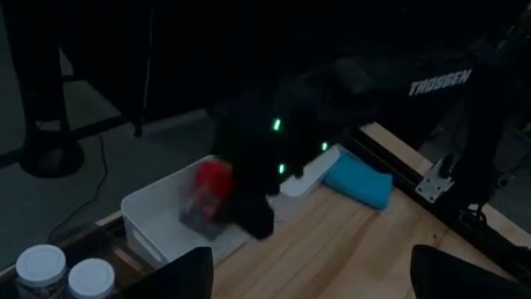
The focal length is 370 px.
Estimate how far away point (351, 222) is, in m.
0.747
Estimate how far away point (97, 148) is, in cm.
171.7
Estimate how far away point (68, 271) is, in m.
0.405
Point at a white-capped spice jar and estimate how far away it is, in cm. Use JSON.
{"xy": [40, 261], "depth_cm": 38.7}
